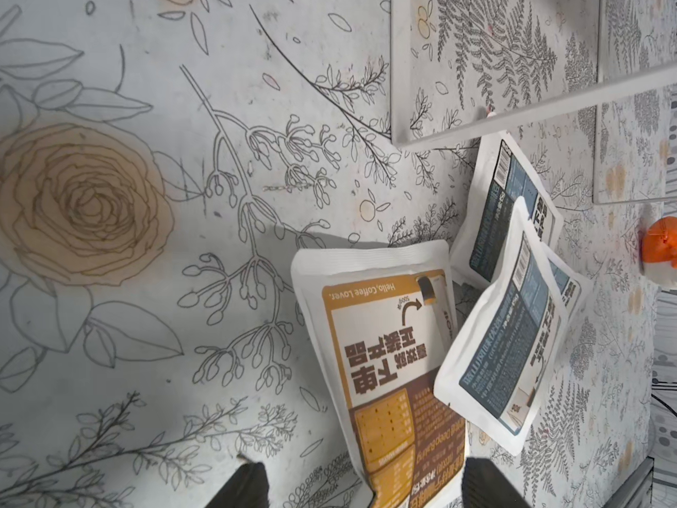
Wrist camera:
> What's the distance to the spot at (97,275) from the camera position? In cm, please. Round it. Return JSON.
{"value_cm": 10}
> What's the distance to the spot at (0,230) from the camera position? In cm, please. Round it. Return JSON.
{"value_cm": 9}
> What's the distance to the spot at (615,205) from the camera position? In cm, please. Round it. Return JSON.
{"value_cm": 38}
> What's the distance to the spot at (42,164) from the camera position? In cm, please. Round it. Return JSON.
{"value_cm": 9}
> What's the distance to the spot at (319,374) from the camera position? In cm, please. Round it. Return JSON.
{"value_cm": 14}
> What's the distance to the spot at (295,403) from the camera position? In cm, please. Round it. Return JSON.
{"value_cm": 13}
